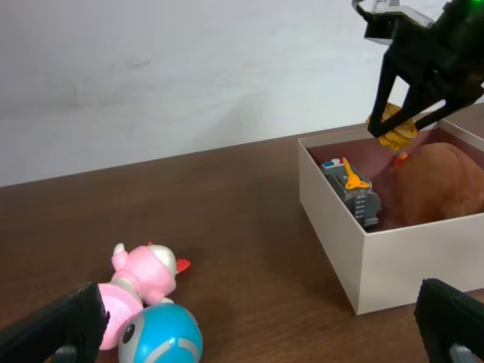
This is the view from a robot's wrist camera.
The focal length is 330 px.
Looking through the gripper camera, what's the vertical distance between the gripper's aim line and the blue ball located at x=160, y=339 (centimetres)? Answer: Down 12.0 cm.
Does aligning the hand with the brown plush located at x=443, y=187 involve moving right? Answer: Yes.
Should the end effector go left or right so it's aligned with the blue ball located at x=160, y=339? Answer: Left.
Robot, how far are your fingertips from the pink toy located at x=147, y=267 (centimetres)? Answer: Around 23.9 cm.
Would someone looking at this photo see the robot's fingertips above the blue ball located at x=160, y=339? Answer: Yes.
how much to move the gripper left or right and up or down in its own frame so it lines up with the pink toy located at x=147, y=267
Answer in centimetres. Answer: Left 10.8 cm, down 13.3 cm.
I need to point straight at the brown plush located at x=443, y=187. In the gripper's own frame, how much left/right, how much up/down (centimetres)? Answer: Right 18.3 cm, down 7.8 cm.
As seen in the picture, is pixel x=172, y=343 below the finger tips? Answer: Yes.
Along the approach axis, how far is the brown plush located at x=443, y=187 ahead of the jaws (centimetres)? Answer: Around 22.6 cm.
